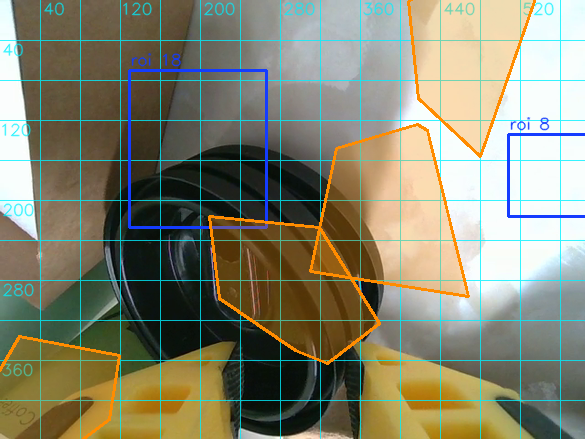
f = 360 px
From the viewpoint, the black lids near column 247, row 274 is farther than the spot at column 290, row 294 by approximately 4 centimetres.
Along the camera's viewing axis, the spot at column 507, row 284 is 12 centimetres out.
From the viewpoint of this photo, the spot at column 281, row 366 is 13 centimetres away.
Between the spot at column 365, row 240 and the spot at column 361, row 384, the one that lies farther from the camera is the spot at column 365, row 240.
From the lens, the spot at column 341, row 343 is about 10 centimetres away.
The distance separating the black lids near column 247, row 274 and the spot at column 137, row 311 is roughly 4 centimetres.
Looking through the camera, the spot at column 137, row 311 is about 13 centimetres away.
